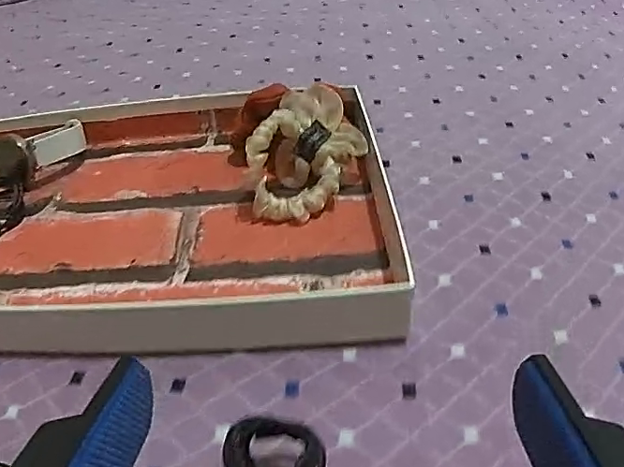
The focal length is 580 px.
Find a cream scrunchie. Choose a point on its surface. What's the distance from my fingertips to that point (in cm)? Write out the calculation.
Where the fingertips would meet: pixel (330, 375), depth ≈ 12.9 cm
Cream scrunchie: pixel (308, 112), depth ≈ 38.3 cm
Forward = object depth − fingertip depth = 38.3 − 12.9 = 25.4 cm
Right of the fingertips ≈ -1.3 cm
Down from the fingertips ≈ -10.6 cm
Distance = √(forward² + right² + down²) = √(25.4² + (-1.3)² + (-10.6)²) = 27.6 cm
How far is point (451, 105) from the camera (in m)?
0.492
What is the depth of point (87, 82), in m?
0.579
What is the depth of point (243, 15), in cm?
75.9
